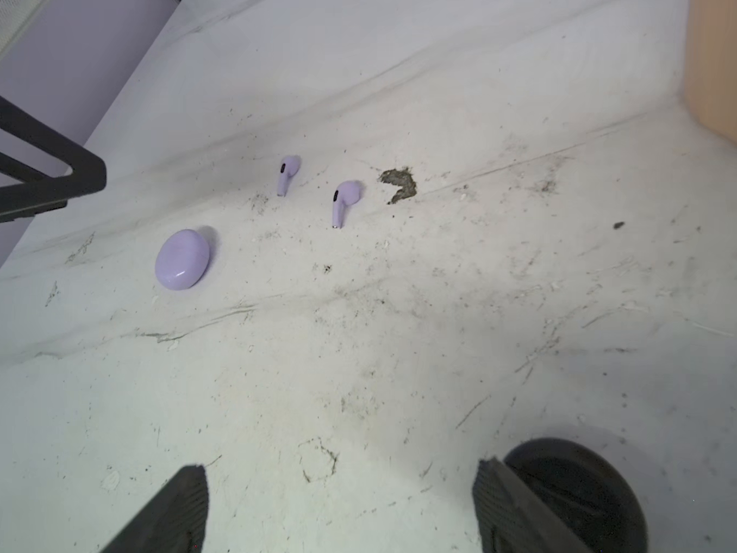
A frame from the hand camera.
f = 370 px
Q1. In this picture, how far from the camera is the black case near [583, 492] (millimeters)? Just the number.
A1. 140

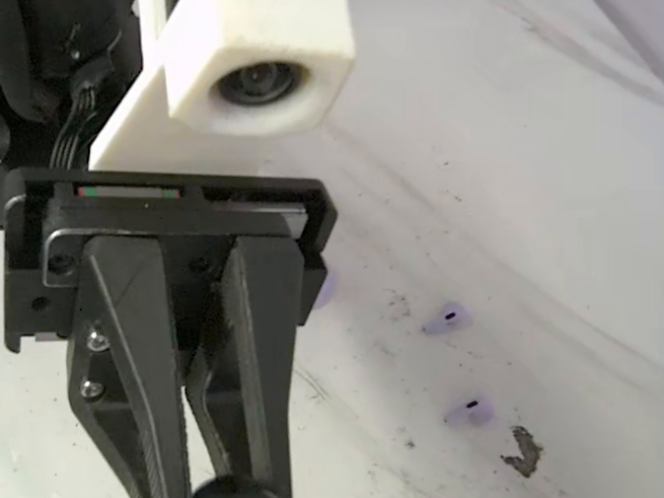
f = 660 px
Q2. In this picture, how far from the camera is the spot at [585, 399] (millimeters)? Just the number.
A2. 505

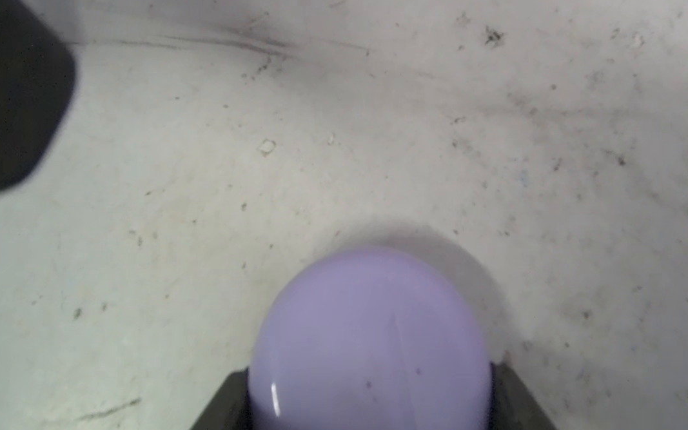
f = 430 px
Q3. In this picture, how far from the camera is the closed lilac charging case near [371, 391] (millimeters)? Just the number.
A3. 88

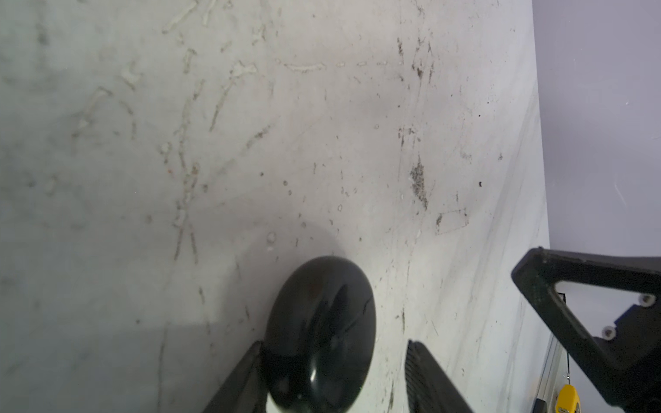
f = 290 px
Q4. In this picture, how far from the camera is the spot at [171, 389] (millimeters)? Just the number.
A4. 83

